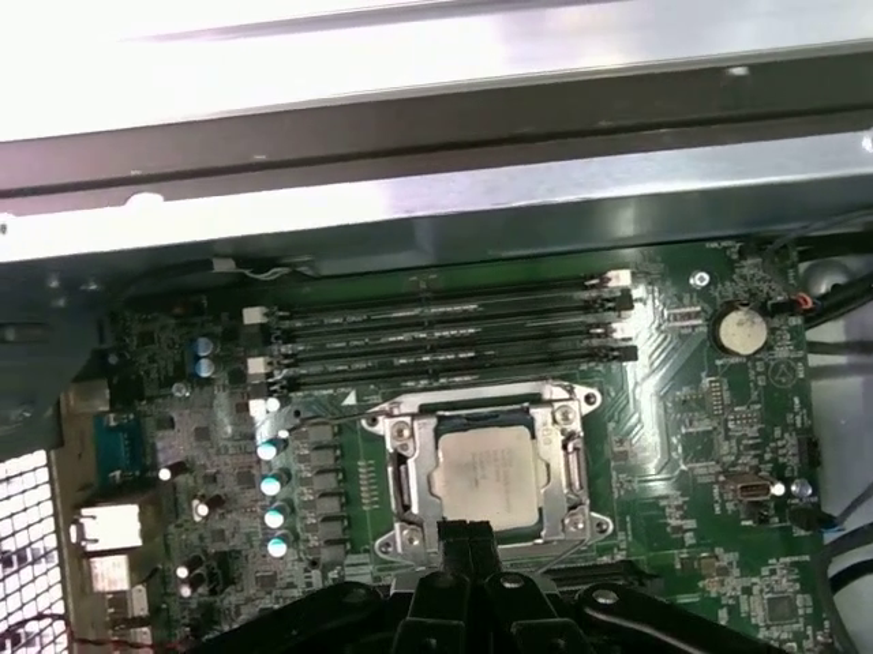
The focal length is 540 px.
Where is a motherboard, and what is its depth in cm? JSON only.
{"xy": [604, 405], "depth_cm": 23.3}
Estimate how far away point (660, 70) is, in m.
0.082
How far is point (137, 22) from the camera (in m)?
0.255
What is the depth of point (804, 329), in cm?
23.2
